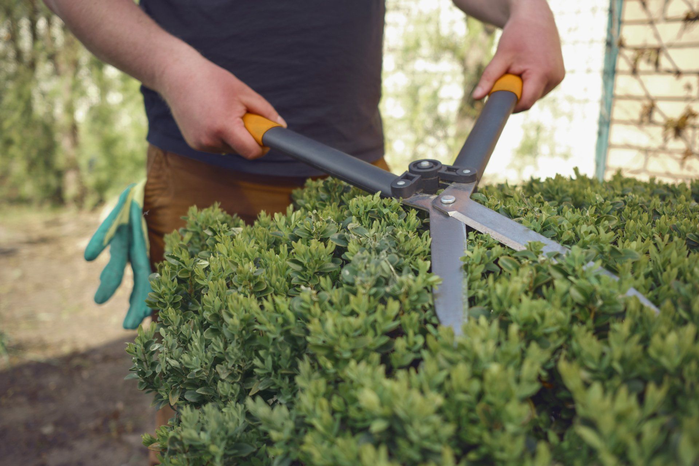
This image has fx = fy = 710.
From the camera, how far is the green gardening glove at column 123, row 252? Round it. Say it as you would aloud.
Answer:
one hundred three centimetres
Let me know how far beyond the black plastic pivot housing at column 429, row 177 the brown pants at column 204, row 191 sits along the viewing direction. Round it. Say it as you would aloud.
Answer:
twenty-five centimetres
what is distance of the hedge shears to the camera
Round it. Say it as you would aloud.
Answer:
seventy-five centimetres
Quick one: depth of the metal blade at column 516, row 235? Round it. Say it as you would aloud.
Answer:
sixty-eight centimetres
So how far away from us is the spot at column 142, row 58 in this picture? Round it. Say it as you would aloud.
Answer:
eighty-eight centimetres
